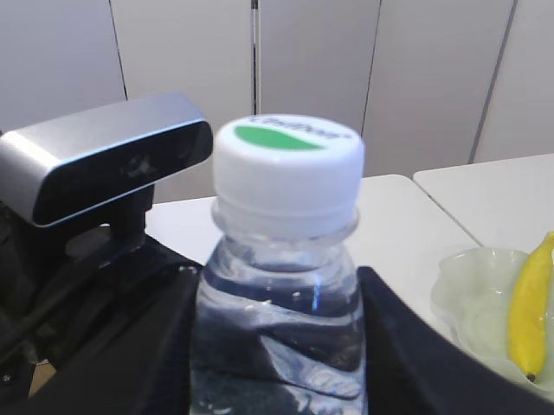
Is the spot at pixel 460,146 located more distant from the camera compared to the spot at pixel 255,277?
yes
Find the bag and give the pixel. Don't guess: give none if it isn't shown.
none
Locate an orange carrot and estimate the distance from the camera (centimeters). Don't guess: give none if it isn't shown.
none
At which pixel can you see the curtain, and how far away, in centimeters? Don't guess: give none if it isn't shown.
none
Which one's further back, the banana or the spot at pixel 496,15? Don't guess: give none if it isn't shown.
the spot at pixel 496,15
